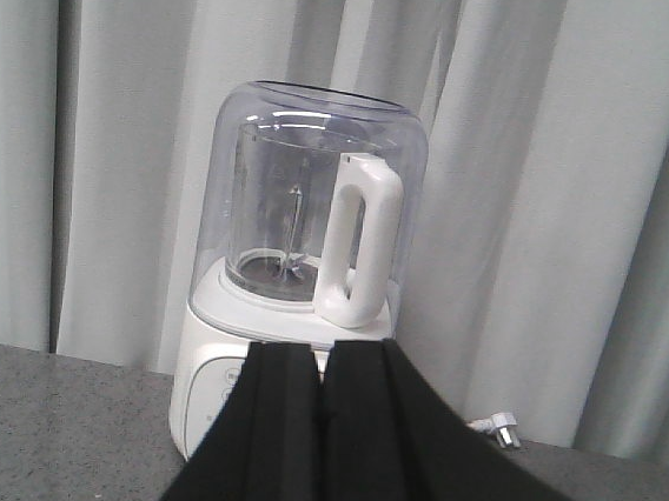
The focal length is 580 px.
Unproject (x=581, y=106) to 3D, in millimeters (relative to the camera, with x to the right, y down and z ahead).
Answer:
(262, -154, 627)

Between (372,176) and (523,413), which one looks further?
(523,413)

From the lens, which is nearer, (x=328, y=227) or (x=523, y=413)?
(x=328, y=227)

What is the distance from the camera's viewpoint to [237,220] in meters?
0.560

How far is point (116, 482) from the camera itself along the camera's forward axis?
535mm

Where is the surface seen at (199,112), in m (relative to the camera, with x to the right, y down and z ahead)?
(-0.145, -0.149, 0.622)

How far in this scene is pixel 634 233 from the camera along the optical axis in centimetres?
64.3

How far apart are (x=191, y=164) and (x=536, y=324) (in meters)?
0.434

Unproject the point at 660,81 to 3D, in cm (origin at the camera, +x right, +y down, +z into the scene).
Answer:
(33.2, -17.3, 60.2)

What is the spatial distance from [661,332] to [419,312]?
27.6 cm

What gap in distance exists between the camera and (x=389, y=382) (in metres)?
0.096

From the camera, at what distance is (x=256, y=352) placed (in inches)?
4.19

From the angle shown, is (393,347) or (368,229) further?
(368,229)

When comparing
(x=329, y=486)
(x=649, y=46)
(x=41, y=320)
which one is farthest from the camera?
(x=41, y=320)

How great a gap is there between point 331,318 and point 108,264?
301mm

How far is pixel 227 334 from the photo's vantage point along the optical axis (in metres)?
0.491

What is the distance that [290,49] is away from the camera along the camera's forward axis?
0.591m

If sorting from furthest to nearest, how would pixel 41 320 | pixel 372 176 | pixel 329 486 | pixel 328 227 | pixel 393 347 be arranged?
1. pixel 41 320
2. pixel 328 227
3. pixel 372 176
4. pixel 393 347
5. pixel 329 486

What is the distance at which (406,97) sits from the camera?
0.640 metres

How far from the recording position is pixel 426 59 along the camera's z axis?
0.632 m

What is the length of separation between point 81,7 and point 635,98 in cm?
57.1

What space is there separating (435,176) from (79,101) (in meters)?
0.385

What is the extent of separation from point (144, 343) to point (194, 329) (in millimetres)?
234
